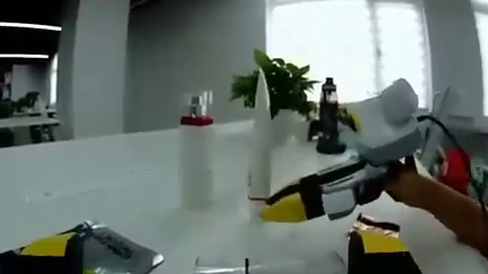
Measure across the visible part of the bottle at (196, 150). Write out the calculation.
Real span: about 4.4 cm
Edges: (181, 150), (213, 150)
Span in pixels = 213 - 181 = 32 px
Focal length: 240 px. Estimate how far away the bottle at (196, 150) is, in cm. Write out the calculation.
Distance = focal length * real span / span in pixels = 240 * 4.4 / 32 = 33.0 cm
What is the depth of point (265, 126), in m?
0.266
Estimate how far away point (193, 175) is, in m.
0.330
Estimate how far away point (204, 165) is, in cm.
33.1
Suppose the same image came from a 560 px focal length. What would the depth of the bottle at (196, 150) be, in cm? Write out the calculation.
Distance = focal length * real span / span in pixels = 560 * 4.4 / 32 = 77.0 cm
